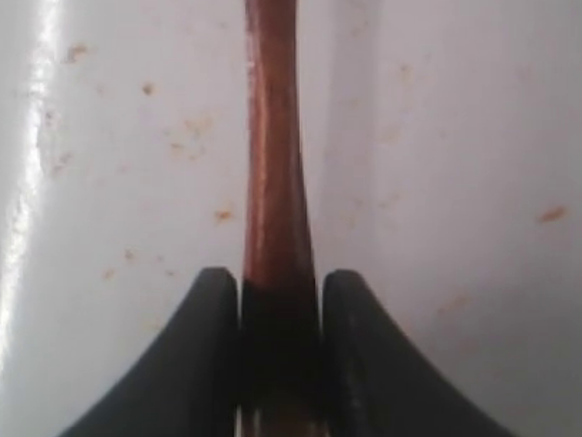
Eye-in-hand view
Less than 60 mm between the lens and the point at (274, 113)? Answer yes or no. no
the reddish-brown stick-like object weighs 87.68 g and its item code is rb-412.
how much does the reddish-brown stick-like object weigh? 87.68 g
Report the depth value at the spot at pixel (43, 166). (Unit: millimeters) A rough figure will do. around 149 mm
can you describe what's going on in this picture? a long, thin reddish-brown object runs down the middle of the view, with its lower part between two dark gripper fingers. behind it is a pale, whitish surface dotted with small orange and brown specks. the picture is quite blurry.
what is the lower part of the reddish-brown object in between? two dark gripper fingers
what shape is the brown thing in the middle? long and narrow, like a stick
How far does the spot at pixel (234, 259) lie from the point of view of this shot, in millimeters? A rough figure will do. around 147 mm
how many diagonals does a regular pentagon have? five
